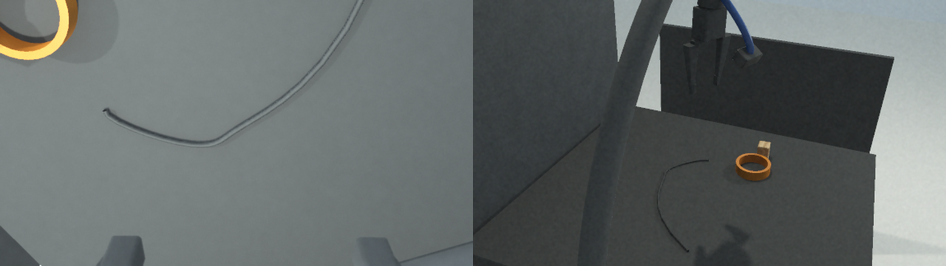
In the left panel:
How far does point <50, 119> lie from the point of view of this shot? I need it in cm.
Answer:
Approximately 42.7 cm.
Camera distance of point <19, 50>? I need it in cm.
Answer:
Approximately 36.4 cm.
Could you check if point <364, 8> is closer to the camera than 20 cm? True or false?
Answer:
False.
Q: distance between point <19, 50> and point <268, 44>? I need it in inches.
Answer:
Approximately 9.1 in.
